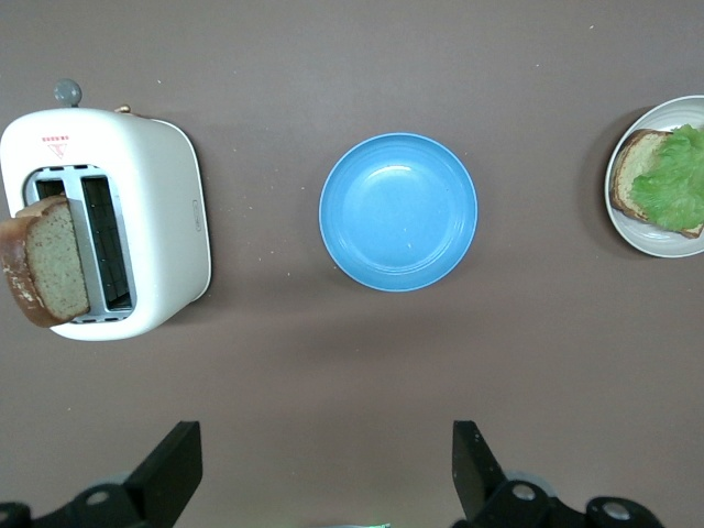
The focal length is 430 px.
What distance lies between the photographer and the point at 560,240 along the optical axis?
0.567m

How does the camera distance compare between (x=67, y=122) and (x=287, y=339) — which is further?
(x=287, y=339)

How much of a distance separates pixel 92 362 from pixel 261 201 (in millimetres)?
334

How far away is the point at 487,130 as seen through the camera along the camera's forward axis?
535mm

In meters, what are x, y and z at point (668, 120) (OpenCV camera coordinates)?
(0.390, -0.185, 0.526)

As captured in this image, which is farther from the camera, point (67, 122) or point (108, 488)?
point (67, 122)

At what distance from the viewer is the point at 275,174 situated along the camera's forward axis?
21.38 inches

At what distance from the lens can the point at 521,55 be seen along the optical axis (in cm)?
51.6

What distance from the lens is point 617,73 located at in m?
0.522

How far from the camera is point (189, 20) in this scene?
1.646ft

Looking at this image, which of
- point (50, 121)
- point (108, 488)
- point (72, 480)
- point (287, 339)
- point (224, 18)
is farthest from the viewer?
point (72, 480)

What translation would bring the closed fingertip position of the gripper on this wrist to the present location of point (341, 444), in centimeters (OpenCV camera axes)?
(-1.1, 19.9, 46.5)

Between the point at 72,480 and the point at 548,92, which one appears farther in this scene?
the point at 72,480

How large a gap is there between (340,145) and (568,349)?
1.388 ft

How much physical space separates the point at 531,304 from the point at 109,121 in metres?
0.539

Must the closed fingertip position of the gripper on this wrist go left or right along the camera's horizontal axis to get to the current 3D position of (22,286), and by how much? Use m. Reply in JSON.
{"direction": "left", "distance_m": 0.255}

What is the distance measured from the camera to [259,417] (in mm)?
617

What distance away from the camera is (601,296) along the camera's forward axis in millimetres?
584

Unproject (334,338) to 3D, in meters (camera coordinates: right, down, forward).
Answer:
(-0.029, 0.096, 0.592)

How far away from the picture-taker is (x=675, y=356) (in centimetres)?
60.5

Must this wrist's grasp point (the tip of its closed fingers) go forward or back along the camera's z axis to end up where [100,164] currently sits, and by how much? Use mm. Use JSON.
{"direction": "forward", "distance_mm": 218}

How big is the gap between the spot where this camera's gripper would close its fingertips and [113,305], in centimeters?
35.3

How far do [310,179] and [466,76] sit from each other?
0.231 m

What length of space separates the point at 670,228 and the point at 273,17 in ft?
1.842

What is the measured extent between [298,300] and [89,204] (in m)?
0.271

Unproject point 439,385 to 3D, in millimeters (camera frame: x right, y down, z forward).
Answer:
(120, 167, 610)

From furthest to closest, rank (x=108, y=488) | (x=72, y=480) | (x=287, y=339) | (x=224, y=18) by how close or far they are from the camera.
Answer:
(x=72, y=480), (x=287, y=339), (x=224, y=18), (x=108, y=488)
